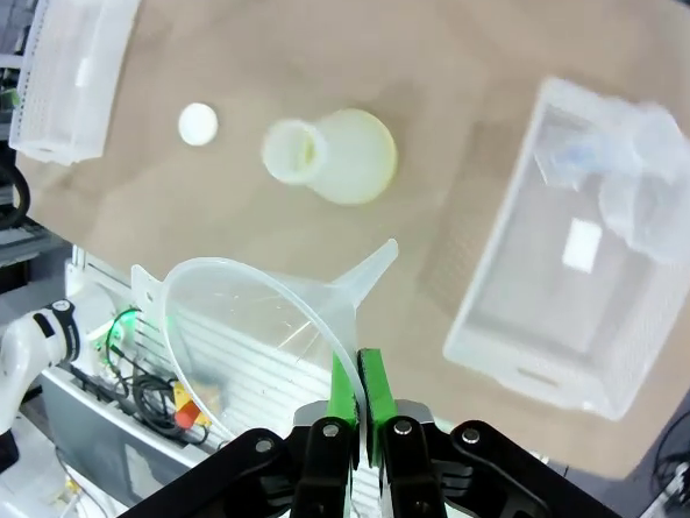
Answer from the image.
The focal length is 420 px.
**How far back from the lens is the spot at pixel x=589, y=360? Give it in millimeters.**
423

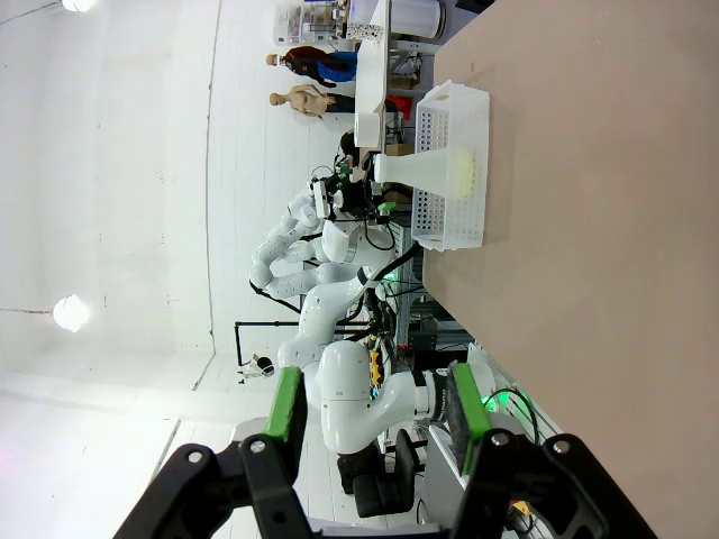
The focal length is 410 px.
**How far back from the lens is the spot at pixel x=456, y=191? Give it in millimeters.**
686

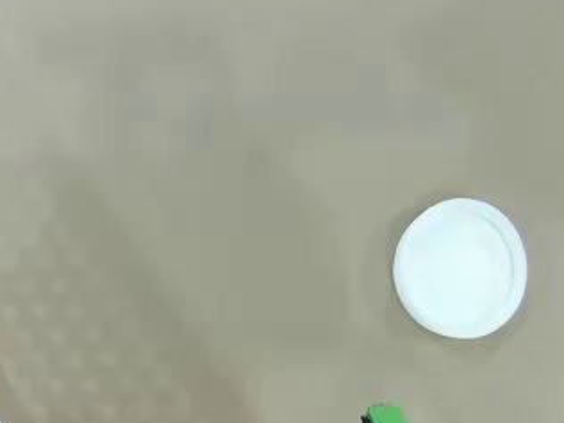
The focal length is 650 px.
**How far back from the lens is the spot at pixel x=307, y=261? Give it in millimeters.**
254

